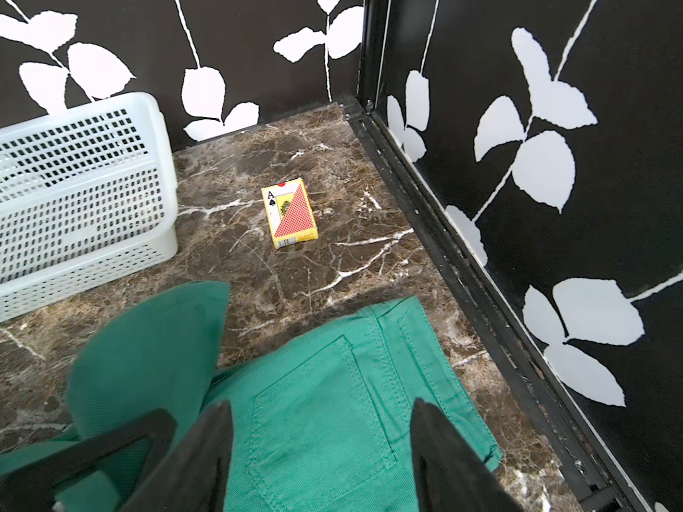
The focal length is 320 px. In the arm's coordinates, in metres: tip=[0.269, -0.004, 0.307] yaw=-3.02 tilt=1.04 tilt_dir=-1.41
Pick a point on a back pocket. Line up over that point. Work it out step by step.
Back pocket: pixel (309, 441)
Spot straight below the gripper: (336, 442)
Gap right in the image ≈ -0.027 m
Gap up in the image ≈ 0.001 m
Image right, in the arm's axes = (cos(yaw), sin(yaw)) = (cos(-3.02), sin(-3.02)) = (-0.993, -0.121)
Image up, in the arm's axes = (-sin(yaw), cos(yaw)) = (0.121, -0.993)
Move = gap right × image right + gap up × image up = -0.027 × (-0.993, -0.121) + 0.001 × (0.121, -0.993) = (0.027, 0.002) m
Goal = tip + move = (0.269, -0.004) + (0.027, 0.002) = (0.296, -0.002) m
Distance to move = √(0.027² + 0.002²) = 0.027 m
Lined up already (within 0.02 m)? 0.027 ≥ 0.02, so no
